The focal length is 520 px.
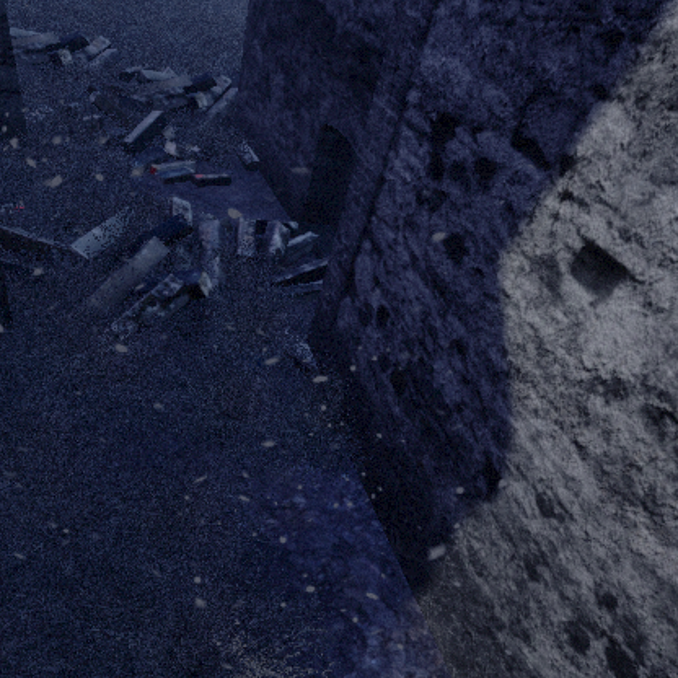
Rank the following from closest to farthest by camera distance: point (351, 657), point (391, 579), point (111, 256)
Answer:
point (351, 657), point (391, 579), point (111, 256)

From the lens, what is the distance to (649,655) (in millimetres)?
1790

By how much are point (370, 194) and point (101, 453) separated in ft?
8.16

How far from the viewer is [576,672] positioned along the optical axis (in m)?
2.09

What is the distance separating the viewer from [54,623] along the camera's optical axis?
242 centimetres

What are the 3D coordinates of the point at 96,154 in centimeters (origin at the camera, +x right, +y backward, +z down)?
(-265, -633, -200)

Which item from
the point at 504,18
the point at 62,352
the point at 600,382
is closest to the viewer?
the point at 600,382

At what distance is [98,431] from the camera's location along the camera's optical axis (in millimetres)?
3458

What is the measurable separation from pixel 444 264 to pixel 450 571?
181 cm

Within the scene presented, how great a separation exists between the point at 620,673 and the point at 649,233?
1.75 metres

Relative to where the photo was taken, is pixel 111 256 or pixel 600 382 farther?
pixel 111 256

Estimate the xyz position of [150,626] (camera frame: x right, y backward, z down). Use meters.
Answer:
(-0.94, -2.56, 1.46)

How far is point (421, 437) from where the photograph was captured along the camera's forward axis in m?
3.23

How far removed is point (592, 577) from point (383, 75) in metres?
3.28

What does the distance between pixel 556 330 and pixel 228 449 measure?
2.45 m

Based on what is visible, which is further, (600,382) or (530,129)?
(530,129)

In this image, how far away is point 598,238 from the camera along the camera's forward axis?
208cm

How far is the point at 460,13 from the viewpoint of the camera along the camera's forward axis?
2.93 meters

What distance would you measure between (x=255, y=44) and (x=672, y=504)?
338 inches

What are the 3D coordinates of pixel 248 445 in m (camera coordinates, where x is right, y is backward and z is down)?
(-0.66, -3.88, 0.81)

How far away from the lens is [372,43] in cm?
530

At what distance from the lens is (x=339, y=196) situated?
6990 millimetres

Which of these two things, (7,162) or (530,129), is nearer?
(530,129)
